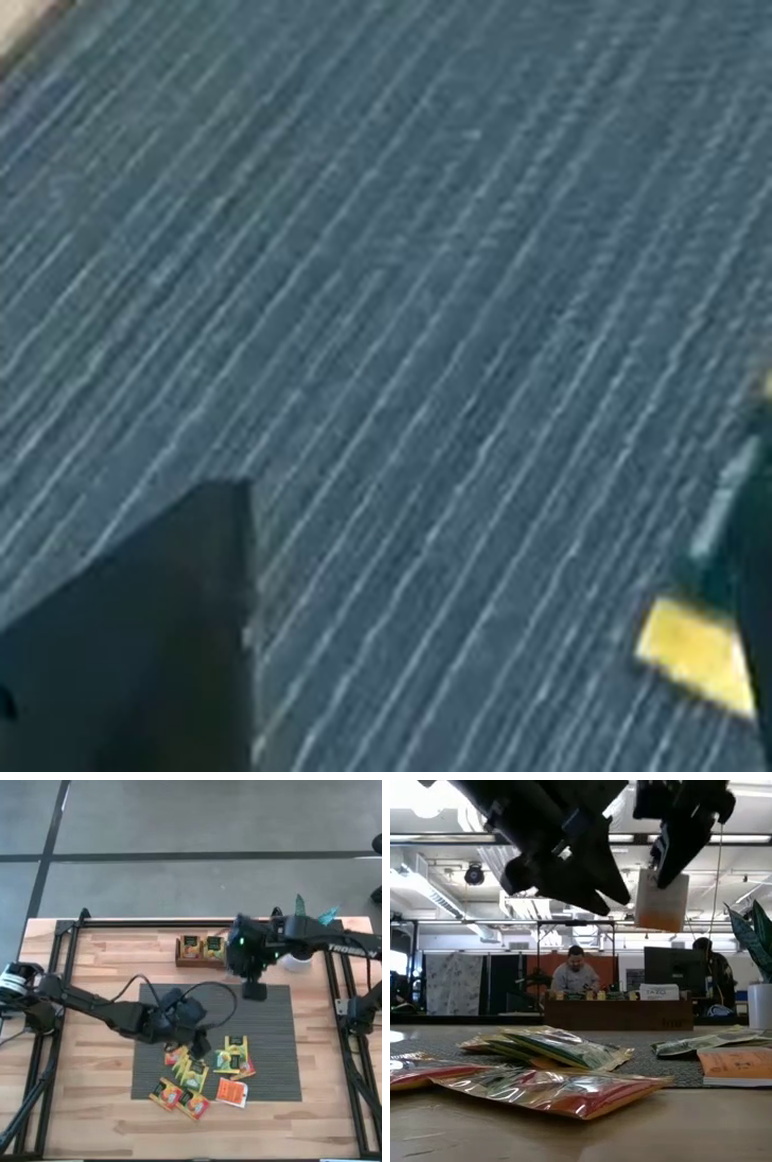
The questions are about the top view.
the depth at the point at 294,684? 24.3 centimetres
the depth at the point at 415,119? 30.4 centimetres
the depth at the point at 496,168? 29.8 centimetres
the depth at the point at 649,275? 28.5 centimetres
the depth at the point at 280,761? 23.7 centimetres
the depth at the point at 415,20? 31.8 centimetres
